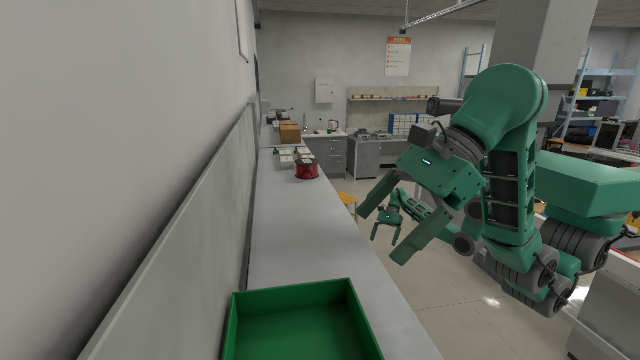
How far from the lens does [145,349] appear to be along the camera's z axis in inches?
5.55

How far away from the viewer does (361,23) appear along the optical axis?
506.0 centimetres

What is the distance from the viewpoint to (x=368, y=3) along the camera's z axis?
4.311 m

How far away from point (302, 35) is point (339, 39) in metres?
0.695

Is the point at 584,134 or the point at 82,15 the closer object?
the point at 82,15

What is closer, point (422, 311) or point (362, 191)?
point (422, 311)

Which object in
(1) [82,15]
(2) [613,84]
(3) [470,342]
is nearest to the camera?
(1) [82,15]

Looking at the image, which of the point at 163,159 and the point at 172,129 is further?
the point at 172,129

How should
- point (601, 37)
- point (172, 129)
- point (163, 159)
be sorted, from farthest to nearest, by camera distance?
point (601, 37) → point (172, 129) → point (163, 159)

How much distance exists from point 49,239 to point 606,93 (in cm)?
889.5

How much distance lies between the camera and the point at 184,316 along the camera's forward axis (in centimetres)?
20.2

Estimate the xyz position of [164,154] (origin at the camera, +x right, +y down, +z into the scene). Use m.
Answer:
(-0.137, -0.023, 0.241)

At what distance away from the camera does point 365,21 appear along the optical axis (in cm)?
506.1

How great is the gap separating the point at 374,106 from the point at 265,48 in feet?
7.798

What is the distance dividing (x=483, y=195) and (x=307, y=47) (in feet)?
17.141

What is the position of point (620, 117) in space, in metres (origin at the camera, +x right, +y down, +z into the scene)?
(6.873, -1.430, 6.236)

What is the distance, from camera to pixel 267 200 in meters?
0.791

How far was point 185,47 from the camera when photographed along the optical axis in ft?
1.073

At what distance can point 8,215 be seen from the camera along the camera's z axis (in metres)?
0.095

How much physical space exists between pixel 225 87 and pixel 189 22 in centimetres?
28.8

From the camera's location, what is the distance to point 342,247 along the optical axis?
1.865 ft

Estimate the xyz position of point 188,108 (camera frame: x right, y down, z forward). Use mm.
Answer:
(-156, -85, 324)

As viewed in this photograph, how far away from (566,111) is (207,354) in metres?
8.233
